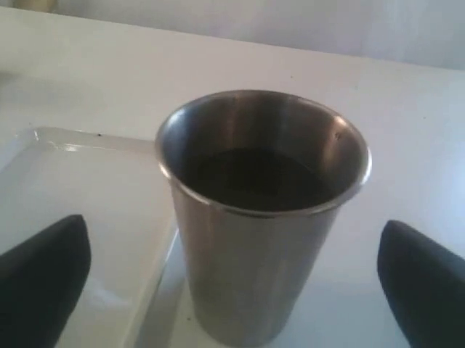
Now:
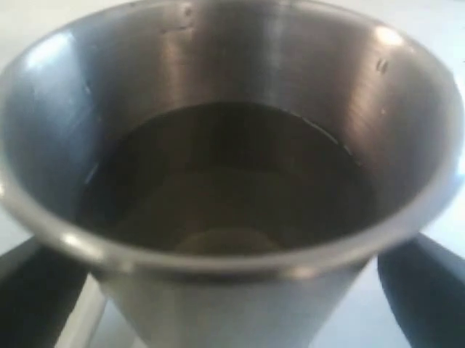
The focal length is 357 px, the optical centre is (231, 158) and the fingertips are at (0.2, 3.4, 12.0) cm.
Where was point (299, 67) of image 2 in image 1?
[296, 132]
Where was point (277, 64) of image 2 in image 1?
[284, 130]
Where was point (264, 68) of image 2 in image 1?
[277, 131]
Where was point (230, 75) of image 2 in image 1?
[260, 135]
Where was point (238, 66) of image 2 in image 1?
[265, 130]
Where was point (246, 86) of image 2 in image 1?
[269, 142]
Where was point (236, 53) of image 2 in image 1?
[265, 123]
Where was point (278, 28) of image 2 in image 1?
[286, 111]
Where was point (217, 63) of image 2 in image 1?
[253, 128]
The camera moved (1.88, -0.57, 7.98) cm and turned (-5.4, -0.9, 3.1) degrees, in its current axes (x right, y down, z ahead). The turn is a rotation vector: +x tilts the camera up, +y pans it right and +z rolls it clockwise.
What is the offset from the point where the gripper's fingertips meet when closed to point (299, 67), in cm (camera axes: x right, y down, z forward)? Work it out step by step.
Match in image 1: (296, 132)
Lens distortion: small
Corrected for the turn = (296, 132) rotated by (5.4, 0.9, -3.1) degrees = (300, 94)
Parallax in y = 94 - 67 = 27 px
Pixels from centre = 94 - 158 = -64 px
Depth = (focal length · move down - pixels from centre · move ahead) / parallax = (357 · (-0.57) - (-64) · 7.98) / 27 = (-203.49 - (-510.72)) / 27 = 307.23 / 27 = 11.4 cm
Right of the camera = (x - centre x) · depth / focal length = (299 - 231) · 11.4 / 357 = 2.2 cm
Down from the camera = (y - centre y) · depth / focal length = (67 - 158) · 11.4 / 357 = -2.9 cm
From the fingertips = (right, down, depth) - fingertips = (2.2, -2.9, 11.4) - (0.2, 3.4, 12.0) = (2.0, -6.3, -0.6) cm
Would closing now pinch that exact spot? no
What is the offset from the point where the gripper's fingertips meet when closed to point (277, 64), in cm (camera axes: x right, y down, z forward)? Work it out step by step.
Match in image 1: (284, 130)
Lens distortion: small
Corrected for the turn = (284, 130) rotated by (5.4, 0.9, -3.1) degrees = (288, 93)
Parallax in y = 93 - 64 = 29 px
Pixels from centre = 93 - 158 = -65 px
Depth = (focal length · move down - pixels from centre · move ahead) / parallax = (357 · (-0.57) - (-65) · 7.98) / 29 = (-203.49 - (-518.7)) / 29 = 315.21 / 29 = 10.9 cm
Right of the camera = (x - centre x) · depth / focal length = (277 - 231) · 10.9 / 357 = 1.4 cm
Down from the camera = (y - centre y) · depth / focal length = (64 - 158) · 10.9 / 357 = -2.9 cm
From the fingertips = (right, down, depth) - fingertips = (1.4, -2.9, 10.9) - (0.2, 3.4, 12.0) = (1.2, -6.3, -1.1) cm
Would closing now pinch that exact spot? no
